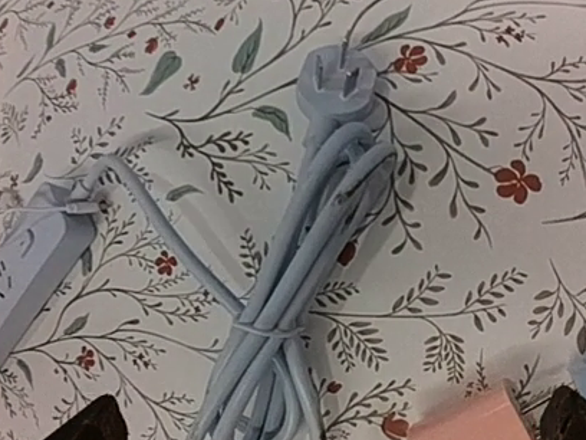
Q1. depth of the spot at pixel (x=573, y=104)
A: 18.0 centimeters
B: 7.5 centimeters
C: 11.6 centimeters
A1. A

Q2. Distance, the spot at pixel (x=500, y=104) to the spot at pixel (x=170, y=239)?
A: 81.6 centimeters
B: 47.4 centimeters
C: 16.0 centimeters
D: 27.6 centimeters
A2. C

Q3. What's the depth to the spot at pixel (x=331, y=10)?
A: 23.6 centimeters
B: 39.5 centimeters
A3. A

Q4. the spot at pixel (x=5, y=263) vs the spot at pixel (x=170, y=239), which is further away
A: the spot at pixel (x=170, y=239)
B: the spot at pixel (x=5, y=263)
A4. B

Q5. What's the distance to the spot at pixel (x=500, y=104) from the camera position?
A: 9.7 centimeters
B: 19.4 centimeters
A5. B

